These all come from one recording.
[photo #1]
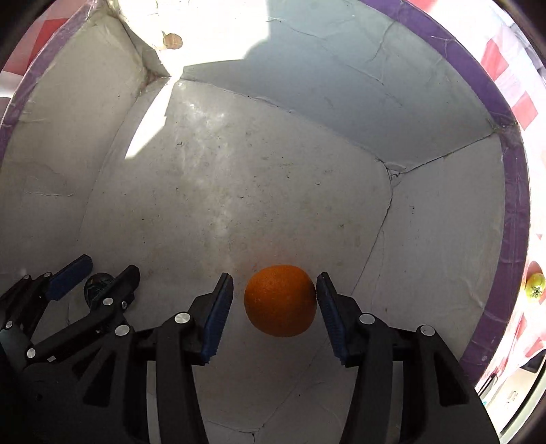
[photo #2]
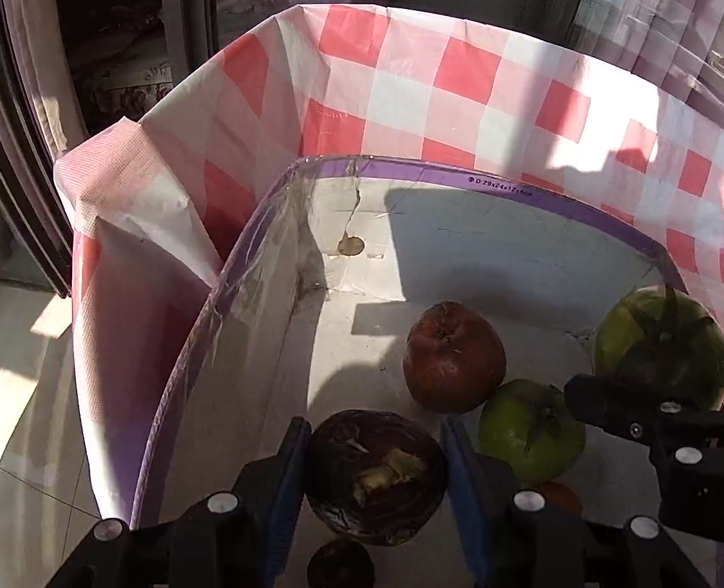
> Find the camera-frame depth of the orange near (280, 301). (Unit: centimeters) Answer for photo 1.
~10.3 cm
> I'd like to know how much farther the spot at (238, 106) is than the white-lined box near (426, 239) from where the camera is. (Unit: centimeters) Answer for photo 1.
~4.7 cm
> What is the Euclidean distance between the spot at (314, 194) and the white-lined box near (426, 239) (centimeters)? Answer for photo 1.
~7.8 cm
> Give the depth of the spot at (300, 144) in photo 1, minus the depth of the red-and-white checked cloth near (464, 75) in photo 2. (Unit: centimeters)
-17.4 cm
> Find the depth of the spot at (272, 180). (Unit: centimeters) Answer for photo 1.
~13.9 cm
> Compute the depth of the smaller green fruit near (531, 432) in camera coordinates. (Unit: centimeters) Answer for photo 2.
~17.9 cm
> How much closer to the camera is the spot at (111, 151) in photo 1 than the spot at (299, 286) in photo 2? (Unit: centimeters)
14.4 cm
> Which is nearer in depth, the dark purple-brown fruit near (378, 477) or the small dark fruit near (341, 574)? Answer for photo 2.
The dark purple-brown fruit
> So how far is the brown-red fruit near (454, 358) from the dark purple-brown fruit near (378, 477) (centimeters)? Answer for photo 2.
~12.6 cm
